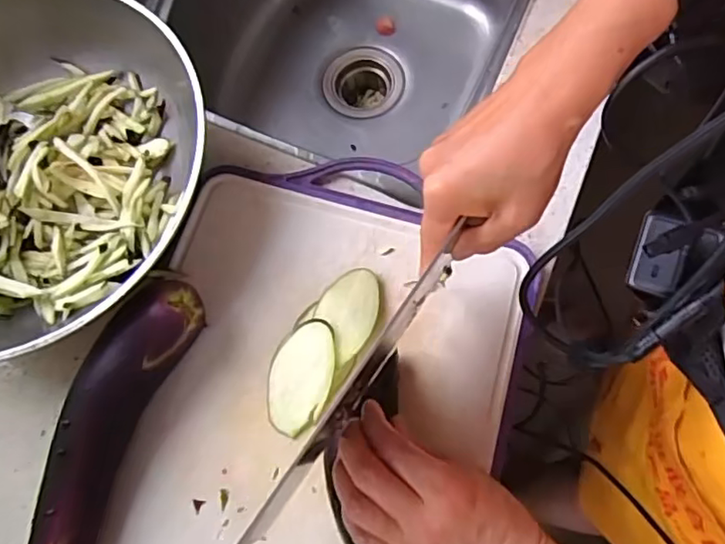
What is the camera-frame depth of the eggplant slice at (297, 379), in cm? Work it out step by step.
Edges: (311, 318), (291, 439)
Physical size across the view ≈ 9.2 cm
Size in the image = √((311 - 291)² + (439 - 318)²) = 123 px
Focal length ≈ 590 px
Depth = focal length × physical size / size in the image = 590 × 9.2 / 123 = 44.1 cm
